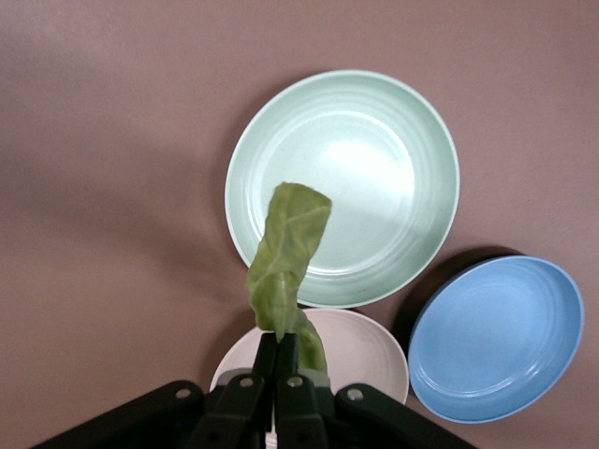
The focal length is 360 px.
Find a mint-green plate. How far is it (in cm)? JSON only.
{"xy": [347, 179], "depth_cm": 31.5}
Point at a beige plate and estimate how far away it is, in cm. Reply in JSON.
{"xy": [374, 349], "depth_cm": 36.6}
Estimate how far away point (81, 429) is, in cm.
9.6
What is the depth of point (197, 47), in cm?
27.1
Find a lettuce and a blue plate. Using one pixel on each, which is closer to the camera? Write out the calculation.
Lettuce: at (285, 257), depth ≈ 14.1 cm
Blue plate: at (496, 340), depth ≈ 39.1 cm
Comparison: 14.1 < 39.1
Closer to the camera: lettuce
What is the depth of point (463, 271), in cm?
33.5
